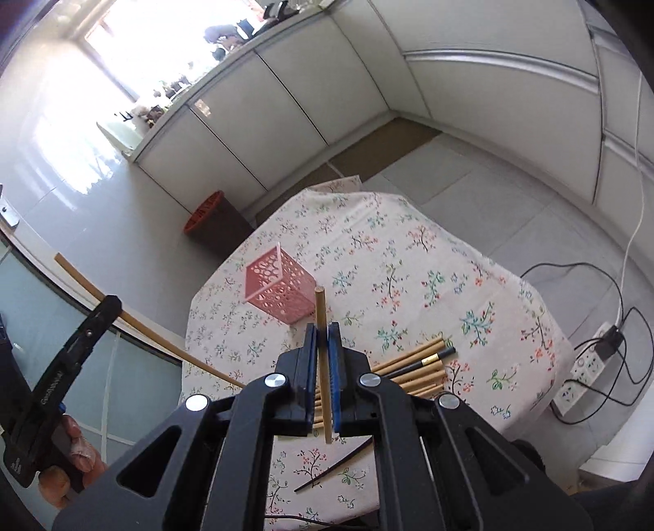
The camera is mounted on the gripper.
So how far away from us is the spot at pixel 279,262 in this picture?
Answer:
35 cm
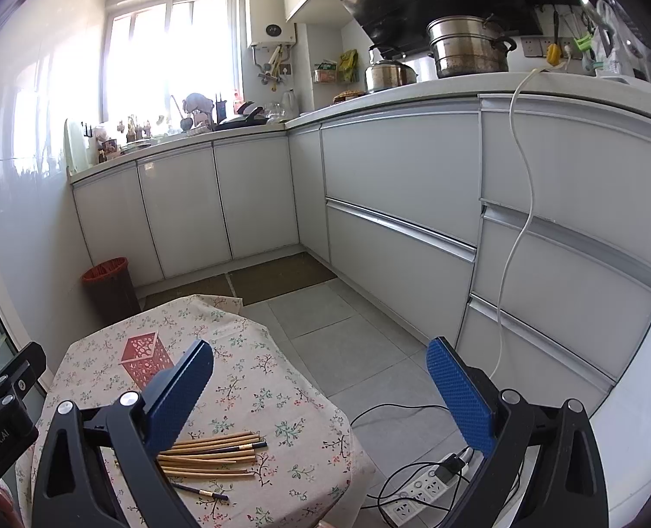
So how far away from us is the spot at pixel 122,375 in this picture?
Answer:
42 cm
